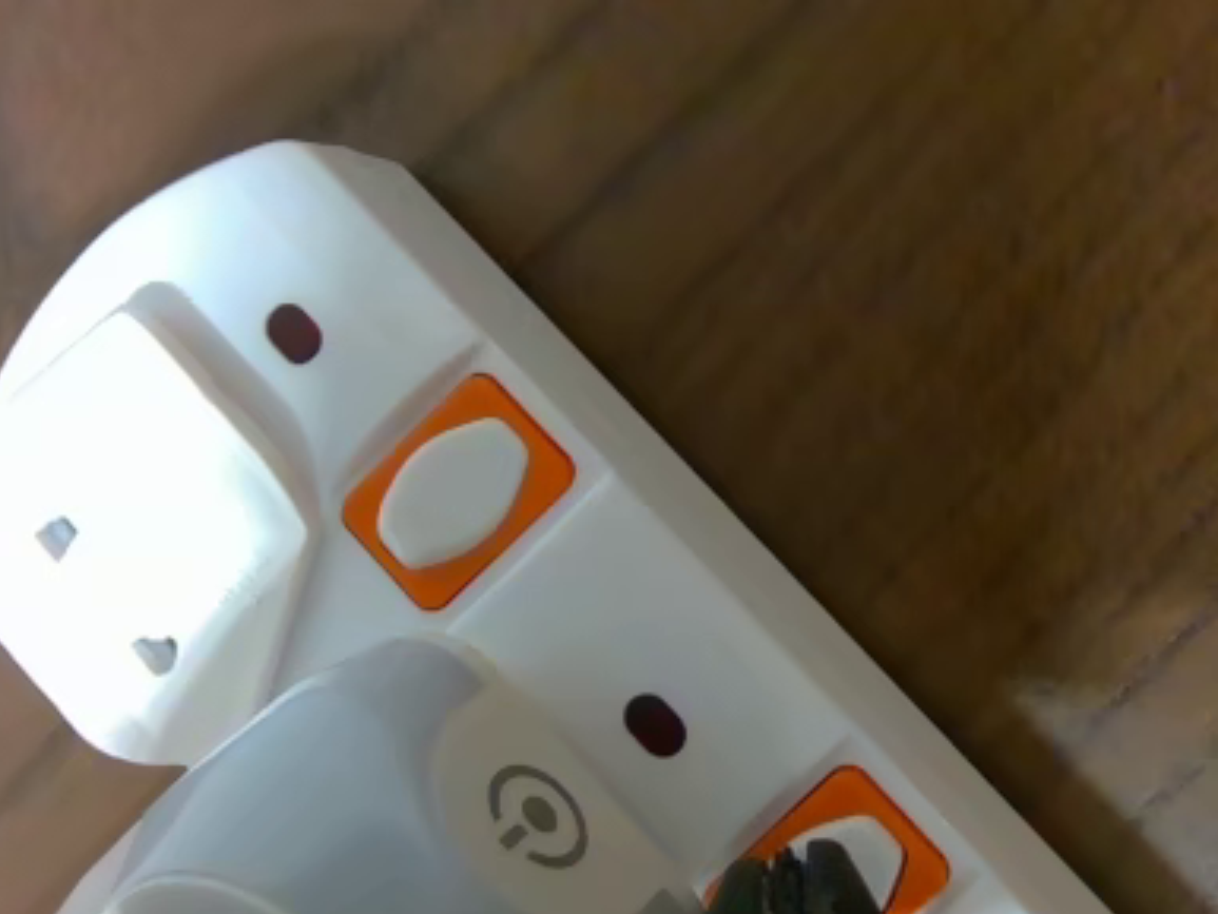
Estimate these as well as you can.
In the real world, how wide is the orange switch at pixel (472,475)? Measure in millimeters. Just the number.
21
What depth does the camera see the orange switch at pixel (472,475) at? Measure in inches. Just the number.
4.0
